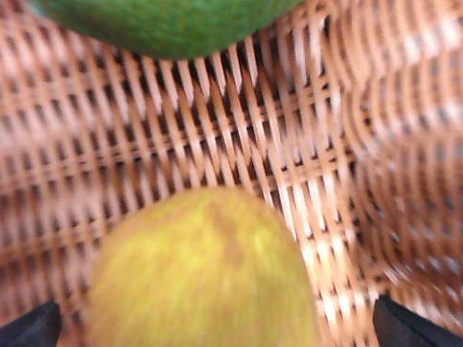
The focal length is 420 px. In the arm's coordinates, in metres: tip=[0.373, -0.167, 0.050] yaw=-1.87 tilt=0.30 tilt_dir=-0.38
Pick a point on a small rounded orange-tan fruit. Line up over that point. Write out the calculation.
Small rounded orange-tan fruit: pixel (208, 312)
Going straight down, the gripper lands at: (222, 310)
Gap right in the picture ≈ -0.004 m
Gap up in the picture ≈ 0.009 m
Picture right, in the arm's axes = (cos(yaw), sin(yaw)) = (cos(-1.87), sin(-1.87)) = (-0.295, -0.956)
Picture up, in the arm's axes = (-sin(yaw), cos(yaw)) = (0.956, -0.295)
Move = gap right · picture right + gap up · picture up = -0.004 · (-0.295, -0.956) + 0.009 · (0.956, -0.295) = (0.010, 0.001) m
New position = tip + move = (0.373, -0.167) + (0.010, 0.001) = (0.383, -0.166) m
Length of the move = √(0.010² + 0.001²) = 0.010 m
Lined up before moving (within 0.02 m)? 0.010 < 0.02, so yes
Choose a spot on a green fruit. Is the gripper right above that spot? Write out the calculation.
Green fruit: pixel (170, 12)
Going straight down, the gripper lands at: (222, 310)
Gap right in the picture ≈ -0.012 m
Gap up in the picture ≈ 0.074 m
Picture right, in the arm's axes = (cos(yaw), sin(yaw)) = (cos(-1.87), sin(-1.87)) = (-0.295, -0.956)
Picture up, in the arm's axes = (-sin(yaw), cos(yaw)) = (0.956, -0.295)
Move = gap right · picture right + gap up · picture up = -0.012 · (-0.295, -0.956) + 0.074 · (0.956, -0.295) = (0.074, -0.010) m
New position = tip + move = (0.373, -0.167) + (0.074, -0.010) = (0.447, -0.177) m
Length of the move = √(0.074² + (-0.010)²) = 0.075 m
Lined up (within 0.02 m)? 0.075 ≥ 0.02, so no
